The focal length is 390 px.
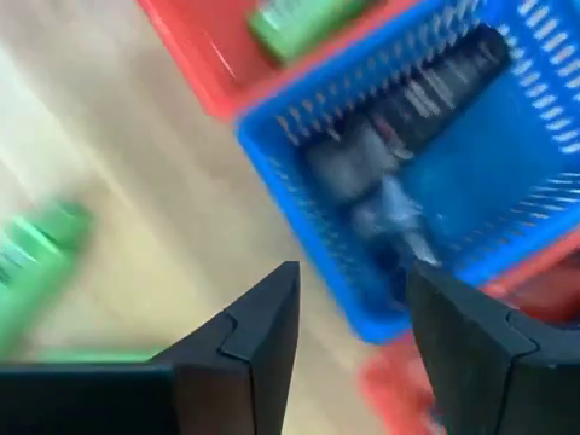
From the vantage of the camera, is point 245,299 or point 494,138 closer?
point 245,299

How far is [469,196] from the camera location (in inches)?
8.21

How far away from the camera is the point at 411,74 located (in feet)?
0.640

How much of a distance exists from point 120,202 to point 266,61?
0.117 meters

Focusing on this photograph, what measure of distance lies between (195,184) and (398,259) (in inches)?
4.81

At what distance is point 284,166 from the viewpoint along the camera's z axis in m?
0.190

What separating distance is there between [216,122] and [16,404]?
0.209m

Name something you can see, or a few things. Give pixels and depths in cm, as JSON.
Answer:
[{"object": "blue basket", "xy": [459, 169], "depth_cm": 20.9}]

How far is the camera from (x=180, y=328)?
23.1 cm

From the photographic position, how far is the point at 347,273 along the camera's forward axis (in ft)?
0.565

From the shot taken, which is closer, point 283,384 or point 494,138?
point 283,384

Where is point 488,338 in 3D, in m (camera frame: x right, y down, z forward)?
(0.033, 0.020, 0.063)

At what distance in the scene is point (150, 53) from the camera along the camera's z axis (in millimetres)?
238

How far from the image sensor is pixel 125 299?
0.774ft

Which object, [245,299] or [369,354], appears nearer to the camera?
[245,299]

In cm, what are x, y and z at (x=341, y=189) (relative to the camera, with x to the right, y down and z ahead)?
(2.7, -1.5, 20.3)

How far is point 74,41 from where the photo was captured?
0.245m

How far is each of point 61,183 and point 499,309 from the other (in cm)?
24.8
